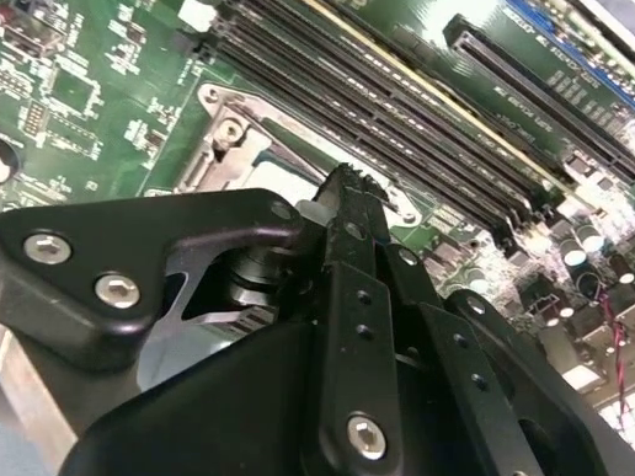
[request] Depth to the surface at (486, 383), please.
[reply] Its depth is about 84 millimeters.
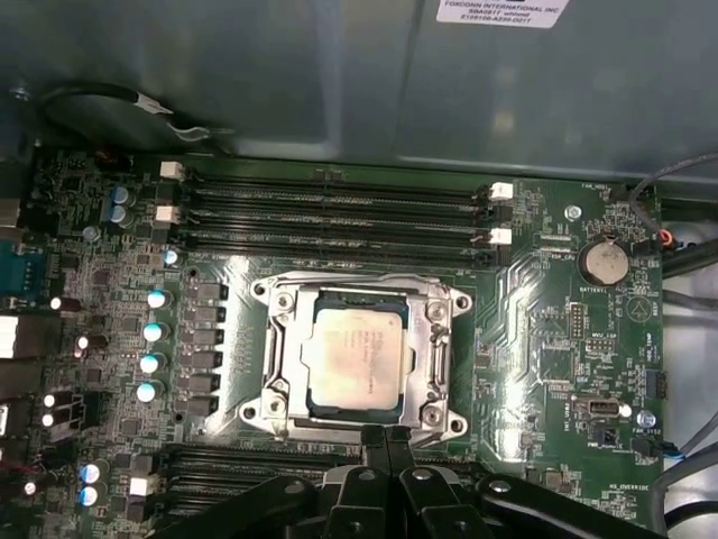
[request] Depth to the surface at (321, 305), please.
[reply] Its depth is about 202 millimeters.
